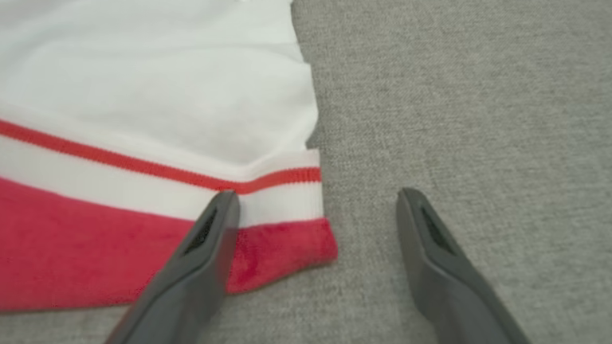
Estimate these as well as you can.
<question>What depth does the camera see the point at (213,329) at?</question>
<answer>The camera is 8.8 cm from the point at (213,329).</answer>
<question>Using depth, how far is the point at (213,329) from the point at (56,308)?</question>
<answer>Looks like 3.8 cm.</answer>
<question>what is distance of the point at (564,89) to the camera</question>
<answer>The point at (564,89) sits about 13.1 cm away.</answer>
